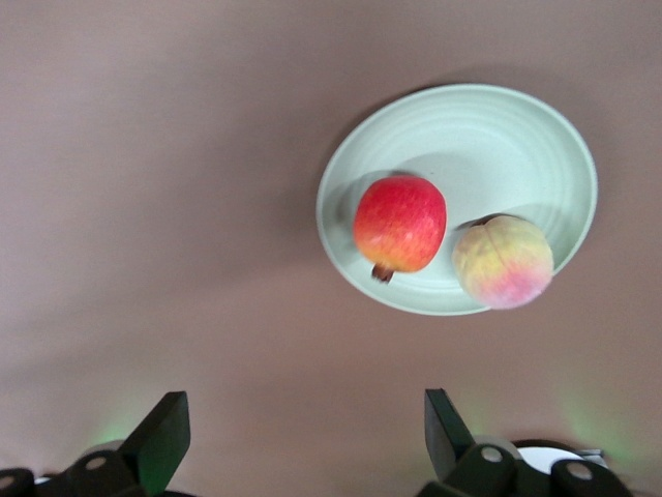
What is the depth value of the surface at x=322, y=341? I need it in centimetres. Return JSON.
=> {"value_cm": 49.7}
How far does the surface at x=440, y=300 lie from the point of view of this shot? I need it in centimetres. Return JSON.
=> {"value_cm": 41.1}
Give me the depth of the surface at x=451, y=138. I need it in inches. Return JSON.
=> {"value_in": 12.6}
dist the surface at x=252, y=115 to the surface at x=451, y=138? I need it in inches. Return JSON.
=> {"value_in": 6.5}
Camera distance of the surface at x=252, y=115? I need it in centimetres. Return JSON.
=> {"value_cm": 33.4}
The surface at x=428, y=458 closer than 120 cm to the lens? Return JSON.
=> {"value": true}
